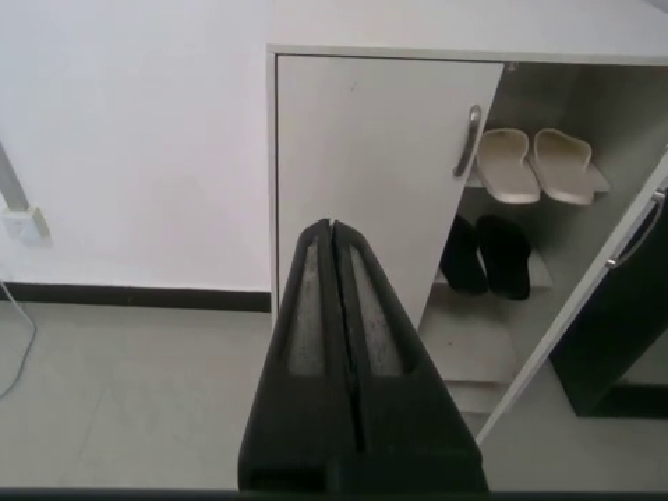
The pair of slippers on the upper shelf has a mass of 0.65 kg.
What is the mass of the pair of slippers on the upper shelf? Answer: The pair of slippers on the upper shelf has a mass of 0.65 kg.
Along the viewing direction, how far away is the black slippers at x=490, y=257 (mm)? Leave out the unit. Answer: 757
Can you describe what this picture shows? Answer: A black gripper points toward a white cabinet against a white wall, with one door open to show a pale pair and a dark pair of slippers on its shelves.
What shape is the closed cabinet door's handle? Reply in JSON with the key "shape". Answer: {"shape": "curved bar"}
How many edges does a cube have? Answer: A cube has 12 edges.
